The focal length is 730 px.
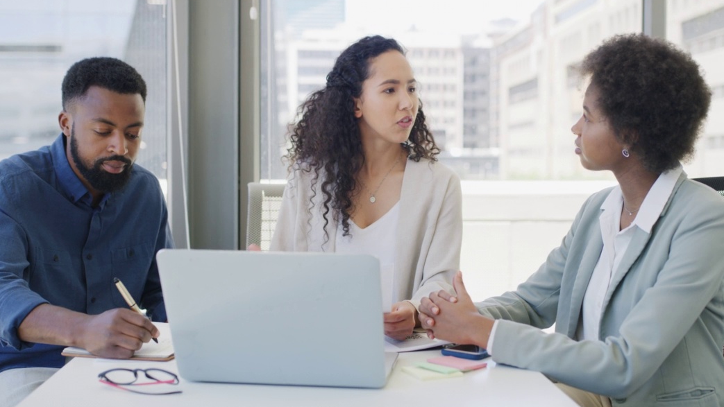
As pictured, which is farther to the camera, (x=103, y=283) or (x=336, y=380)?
(x=103, y=283)

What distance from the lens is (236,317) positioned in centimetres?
120

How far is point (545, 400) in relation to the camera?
1.17m

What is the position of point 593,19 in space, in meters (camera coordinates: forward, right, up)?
(2.95, 0.94, 0.75)

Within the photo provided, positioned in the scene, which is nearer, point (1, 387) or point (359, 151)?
point (1, 387)

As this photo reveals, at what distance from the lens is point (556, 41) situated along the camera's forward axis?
2.95 metres

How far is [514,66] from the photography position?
9.74 ft

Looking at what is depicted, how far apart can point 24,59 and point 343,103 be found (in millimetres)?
1251

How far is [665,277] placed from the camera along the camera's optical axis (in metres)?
1.44

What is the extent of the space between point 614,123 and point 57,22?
2094 millimetres

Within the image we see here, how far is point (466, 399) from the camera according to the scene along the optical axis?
3.88 ft

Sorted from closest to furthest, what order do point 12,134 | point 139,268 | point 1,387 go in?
point 1,387 < point 139,268 < point 12,134

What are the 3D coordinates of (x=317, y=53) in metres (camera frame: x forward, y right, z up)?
(2.99, -0.18, 0.62)

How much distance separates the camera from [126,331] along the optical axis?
144 cm

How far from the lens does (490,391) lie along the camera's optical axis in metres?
1.22

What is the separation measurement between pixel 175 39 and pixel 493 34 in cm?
126

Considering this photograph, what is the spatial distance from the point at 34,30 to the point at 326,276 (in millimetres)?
2105

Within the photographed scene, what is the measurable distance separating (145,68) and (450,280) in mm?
1527

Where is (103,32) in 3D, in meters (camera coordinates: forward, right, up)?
(2.78, -0.98, 0.65)

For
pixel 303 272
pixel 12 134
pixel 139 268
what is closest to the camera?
pixel 303 272

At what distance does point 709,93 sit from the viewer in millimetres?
1671

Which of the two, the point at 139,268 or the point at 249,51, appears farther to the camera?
the point at 249,51

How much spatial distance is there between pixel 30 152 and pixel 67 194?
0.17 meters
